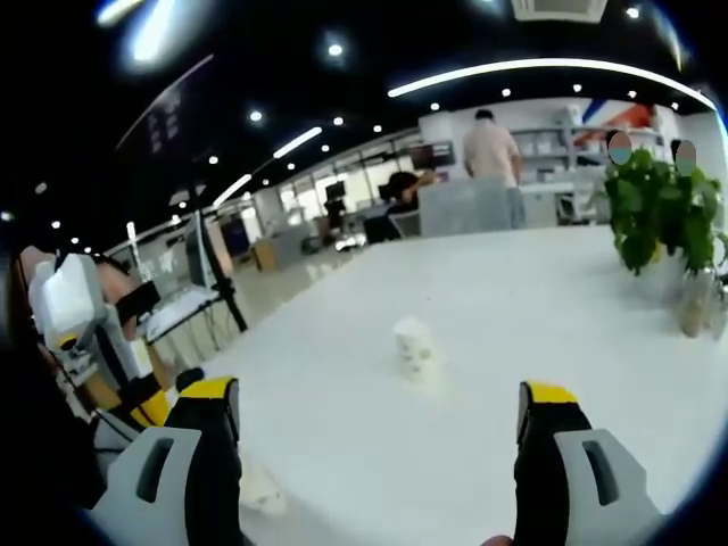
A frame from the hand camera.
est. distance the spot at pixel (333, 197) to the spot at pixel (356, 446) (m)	5.07
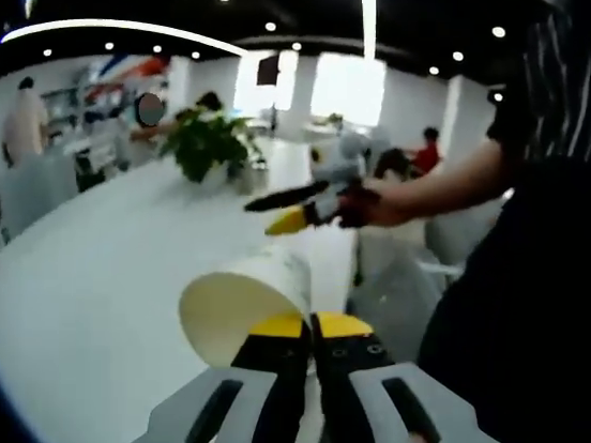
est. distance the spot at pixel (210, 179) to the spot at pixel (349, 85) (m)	5.04
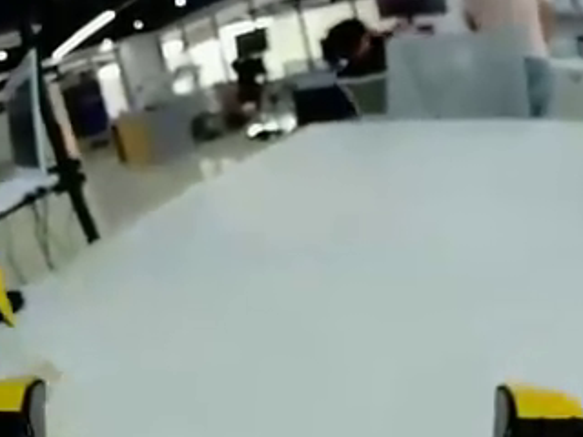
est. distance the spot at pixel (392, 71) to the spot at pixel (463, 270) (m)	0.91
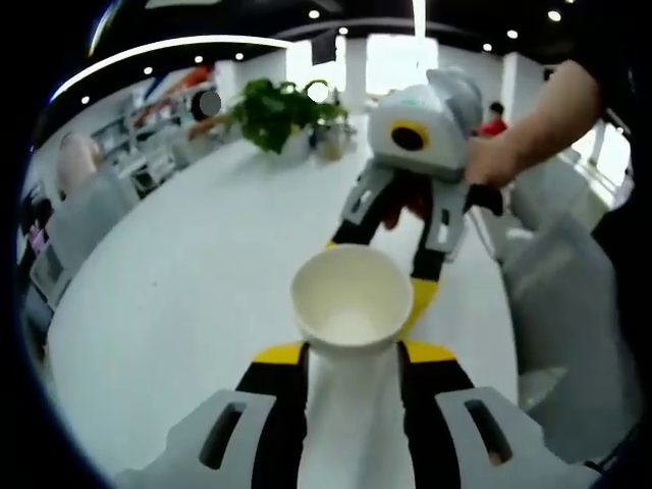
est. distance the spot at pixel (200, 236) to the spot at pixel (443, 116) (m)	0.47
